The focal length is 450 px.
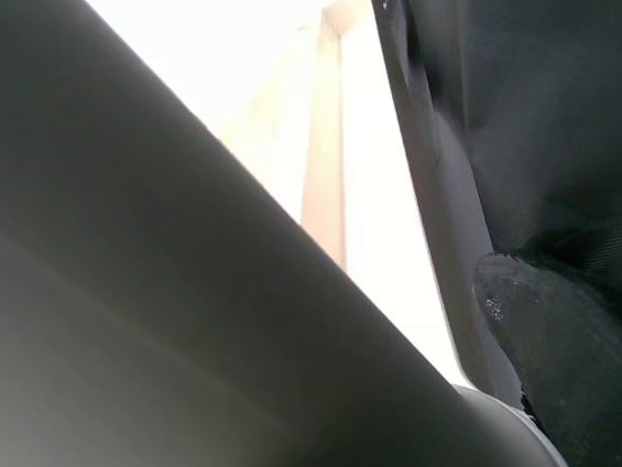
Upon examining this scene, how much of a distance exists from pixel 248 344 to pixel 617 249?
7.0cm

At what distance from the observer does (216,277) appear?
0.177 feet

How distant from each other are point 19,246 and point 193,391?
0.03 metres

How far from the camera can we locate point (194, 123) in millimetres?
56

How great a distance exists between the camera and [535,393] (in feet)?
0.24

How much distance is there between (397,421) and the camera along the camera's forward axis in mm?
65

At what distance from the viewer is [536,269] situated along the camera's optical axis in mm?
81

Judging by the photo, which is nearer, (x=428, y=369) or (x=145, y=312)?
(x=145, y=312)

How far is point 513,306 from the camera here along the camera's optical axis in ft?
0.27

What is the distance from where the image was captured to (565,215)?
9.2cm

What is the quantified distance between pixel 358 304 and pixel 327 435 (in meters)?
0.02

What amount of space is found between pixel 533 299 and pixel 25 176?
77 millimetres

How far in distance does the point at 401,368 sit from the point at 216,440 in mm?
28

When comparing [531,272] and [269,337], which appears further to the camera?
[531,272]

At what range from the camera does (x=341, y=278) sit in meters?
0.07

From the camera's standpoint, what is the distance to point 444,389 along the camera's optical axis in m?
0.07

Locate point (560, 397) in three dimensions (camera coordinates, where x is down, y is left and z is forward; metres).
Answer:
(0.026, -0.039, 0.070)

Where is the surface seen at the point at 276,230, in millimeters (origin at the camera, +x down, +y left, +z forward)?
(0, 5, 62)

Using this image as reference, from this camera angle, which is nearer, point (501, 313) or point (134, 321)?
point (134, 321)

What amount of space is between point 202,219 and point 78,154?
1.5 cm

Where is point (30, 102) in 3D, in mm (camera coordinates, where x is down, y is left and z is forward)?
(-13, 29, 45)
